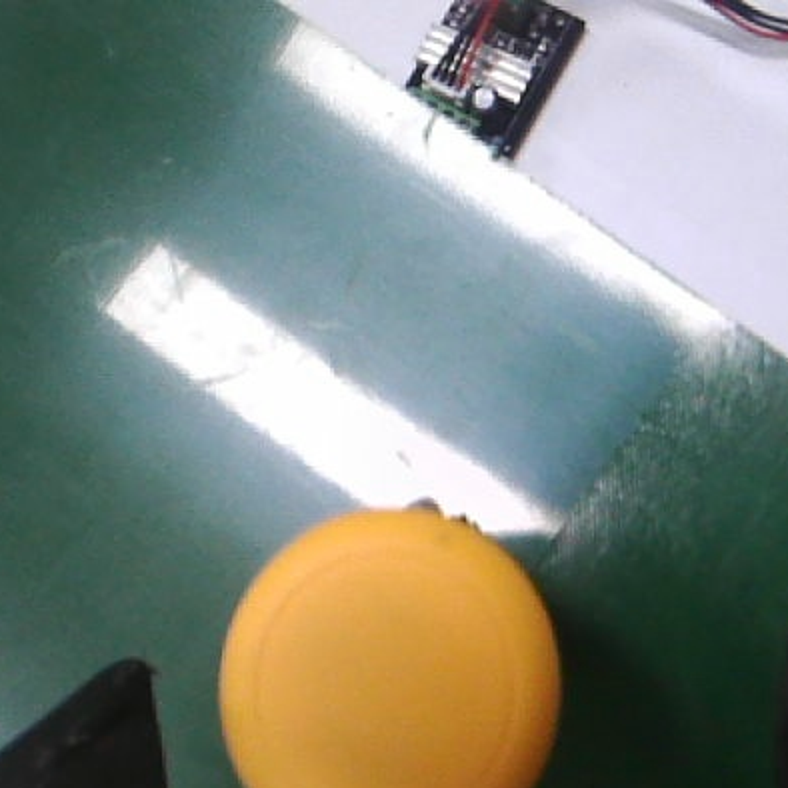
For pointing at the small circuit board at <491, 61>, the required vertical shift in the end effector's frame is up.
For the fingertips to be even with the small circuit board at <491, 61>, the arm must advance 18 centimetres.
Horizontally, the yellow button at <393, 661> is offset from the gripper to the left.
